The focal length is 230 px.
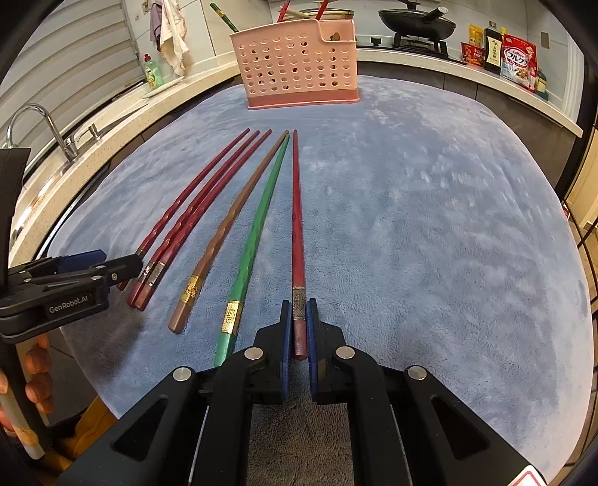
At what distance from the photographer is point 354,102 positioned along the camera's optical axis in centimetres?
30.1

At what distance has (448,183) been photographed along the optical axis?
170 millimetres

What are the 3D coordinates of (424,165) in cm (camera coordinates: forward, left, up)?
(18.8, -11.8, 8.2)

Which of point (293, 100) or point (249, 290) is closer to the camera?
point (249, 290)

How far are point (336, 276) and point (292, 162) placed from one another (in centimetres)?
12.9

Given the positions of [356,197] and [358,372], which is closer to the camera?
[358,372]

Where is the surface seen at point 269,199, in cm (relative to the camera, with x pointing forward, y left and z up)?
(18.2, 2.5, 4.1)

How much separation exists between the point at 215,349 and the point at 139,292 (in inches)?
3.21

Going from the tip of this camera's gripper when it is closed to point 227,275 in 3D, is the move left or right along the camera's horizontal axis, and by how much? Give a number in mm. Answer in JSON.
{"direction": "left", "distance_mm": 49}

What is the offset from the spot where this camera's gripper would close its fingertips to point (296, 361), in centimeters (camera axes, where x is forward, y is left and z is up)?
(-2.0, 0.3, -2.0)

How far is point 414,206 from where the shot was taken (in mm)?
159

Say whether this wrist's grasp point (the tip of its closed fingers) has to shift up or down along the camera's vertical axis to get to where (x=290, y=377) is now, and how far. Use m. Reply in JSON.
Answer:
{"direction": "down", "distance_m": 0.027}

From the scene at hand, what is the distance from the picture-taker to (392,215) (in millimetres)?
156

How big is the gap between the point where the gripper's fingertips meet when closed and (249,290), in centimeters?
3.5

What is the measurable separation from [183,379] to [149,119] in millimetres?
573

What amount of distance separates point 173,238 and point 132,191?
0.494 ft

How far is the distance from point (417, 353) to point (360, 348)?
0.031m

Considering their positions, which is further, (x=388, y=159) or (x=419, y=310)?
(x=388, y=159)

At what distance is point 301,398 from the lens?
97 millimetres

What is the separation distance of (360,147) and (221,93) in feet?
1.621

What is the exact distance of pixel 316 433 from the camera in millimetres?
85

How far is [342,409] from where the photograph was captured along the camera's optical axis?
3.60 inches

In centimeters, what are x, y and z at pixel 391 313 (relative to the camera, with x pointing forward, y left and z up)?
(11.7, -5.0, -3.4)

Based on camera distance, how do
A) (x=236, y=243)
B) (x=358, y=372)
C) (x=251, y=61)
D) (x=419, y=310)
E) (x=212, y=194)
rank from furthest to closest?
(x=251, y=61), (x=212, y=194), (x=236, y=243), (x=419, y=310), (x=358, y=372)

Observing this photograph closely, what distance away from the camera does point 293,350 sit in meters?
0.112

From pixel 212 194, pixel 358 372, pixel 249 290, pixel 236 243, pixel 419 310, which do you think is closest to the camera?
pixel 358 372

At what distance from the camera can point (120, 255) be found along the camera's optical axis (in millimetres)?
173
